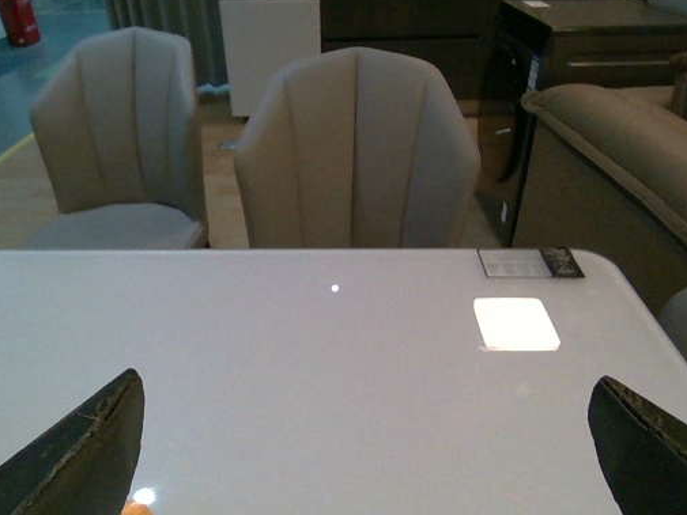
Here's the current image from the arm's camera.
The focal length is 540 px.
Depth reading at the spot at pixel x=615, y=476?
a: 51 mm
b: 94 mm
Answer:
b
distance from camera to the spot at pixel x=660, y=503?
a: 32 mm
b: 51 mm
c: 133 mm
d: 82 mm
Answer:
d
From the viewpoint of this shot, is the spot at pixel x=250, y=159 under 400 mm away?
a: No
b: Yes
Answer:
a
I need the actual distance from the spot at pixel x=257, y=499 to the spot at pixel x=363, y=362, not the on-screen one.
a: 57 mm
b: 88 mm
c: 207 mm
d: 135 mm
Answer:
c
